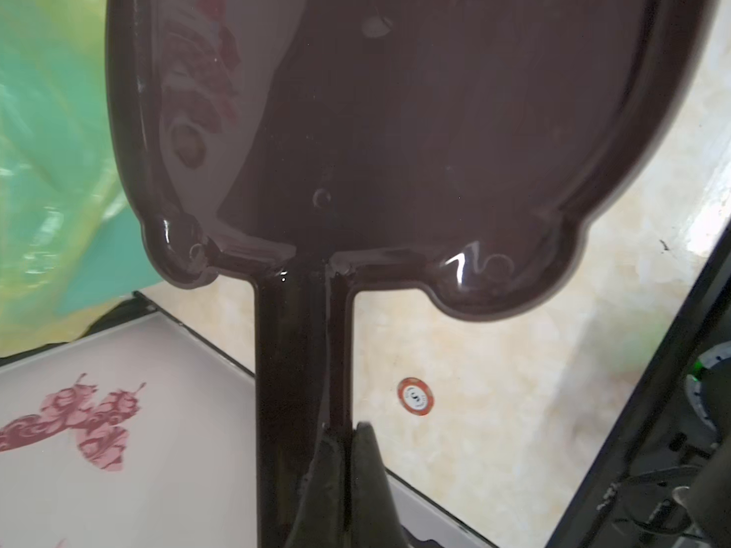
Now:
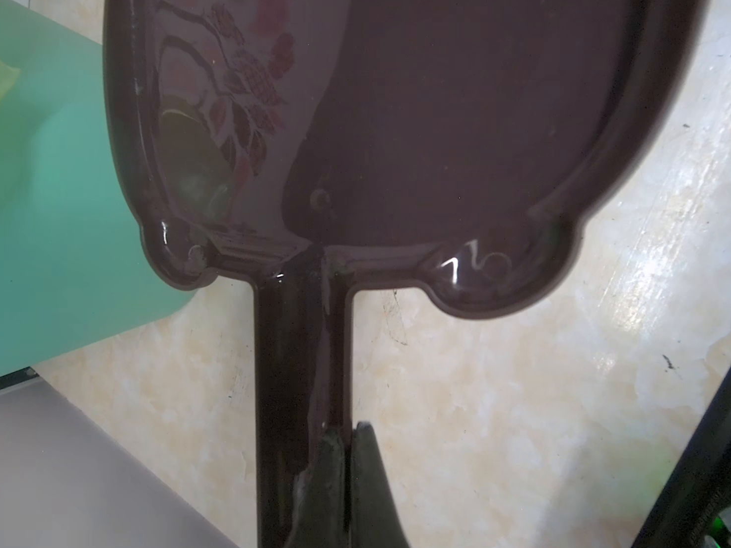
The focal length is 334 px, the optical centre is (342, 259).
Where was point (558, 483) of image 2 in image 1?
[573, 350]
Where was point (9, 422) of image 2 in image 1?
[143, 341]
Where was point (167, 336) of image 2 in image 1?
hidden
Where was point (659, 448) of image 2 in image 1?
[656, 315]
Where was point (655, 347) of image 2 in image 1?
[653, 234]
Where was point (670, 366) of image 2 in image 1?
[665, 248]
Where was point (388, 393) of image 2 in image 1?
hidden
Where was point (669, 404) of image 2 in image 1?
[665, 279]
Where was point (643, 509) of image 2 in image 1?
[642, 365]
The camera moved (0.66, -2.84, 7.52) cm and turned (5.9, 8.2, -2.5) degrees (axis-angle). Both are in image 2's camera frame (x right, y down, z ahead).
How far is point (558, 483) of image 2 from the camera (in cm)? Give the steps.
Same point in image 1: (573, 350)
Lens distortion: small, but non-square pixels can throw off triangulation
Estimated depth ≈ 21.5 cm
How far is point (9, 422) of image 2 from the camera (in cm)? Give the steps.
Same point in image 1: (143, 341)
Lens distortion: small, but non-square pixels can throw off triangulation
Estimated depth ≈ 46.2 cm
